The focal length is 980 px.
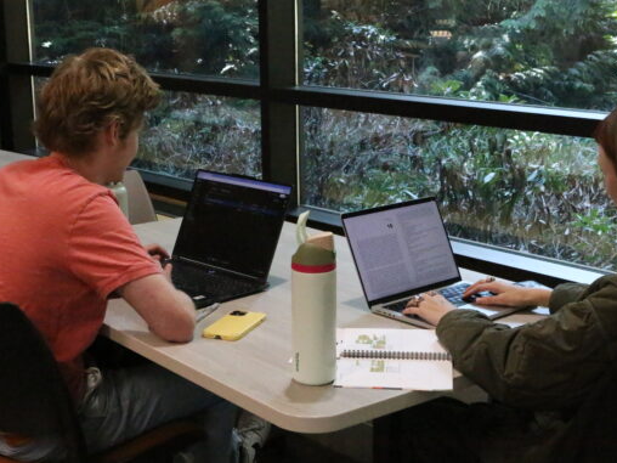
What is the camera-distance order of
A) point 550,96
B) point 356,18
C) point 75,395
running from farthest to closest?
point 356,18, point 550,96, point 75,395

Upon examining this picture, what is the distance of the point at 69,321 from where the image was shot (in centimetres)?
207

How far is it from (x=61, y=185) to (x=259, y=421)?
102 centimetres

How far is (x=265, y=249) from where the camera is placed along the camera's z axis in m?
2.46

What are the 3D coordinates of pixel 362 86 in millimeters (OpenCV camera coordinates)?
(214, -574, 3906)

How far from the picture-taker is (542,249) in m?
3.39

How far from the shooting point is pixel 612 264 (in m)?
3.21

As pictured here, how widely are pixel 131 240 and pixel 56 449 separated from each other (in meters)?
0.47

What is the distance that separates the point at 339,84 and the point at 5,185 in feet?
6.87

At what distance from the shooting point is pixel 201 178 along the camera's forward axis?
2645 millimetres

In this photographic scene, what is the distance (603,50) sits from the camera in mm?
3111

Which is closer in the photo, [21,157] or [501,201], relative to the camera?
[501,201]

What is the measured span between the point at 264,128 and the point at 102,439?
7.35 ft

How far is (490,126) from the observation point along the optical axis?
10.9 ft

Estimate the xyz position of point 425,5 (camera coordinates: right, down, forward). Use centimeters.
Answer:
(43, -83, 360)

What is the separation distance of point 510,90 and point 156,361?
1.85m

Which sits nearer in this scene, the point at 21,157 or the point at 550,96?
the point at 550,96

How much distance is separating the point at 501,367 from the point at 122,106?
0.97 metres

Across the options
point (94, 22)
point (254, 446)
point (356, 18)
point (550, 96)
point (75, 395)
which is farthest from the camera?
point (94, 22)

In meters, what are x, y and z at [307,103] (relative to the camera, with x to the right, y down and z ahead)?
(0.00, -0.52, 3.99)

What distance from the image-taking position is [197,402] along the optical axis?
2.21 meters

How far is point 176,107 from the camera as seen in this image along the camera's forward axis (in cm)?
481

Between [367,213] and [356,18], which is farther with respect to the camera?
[356,18]
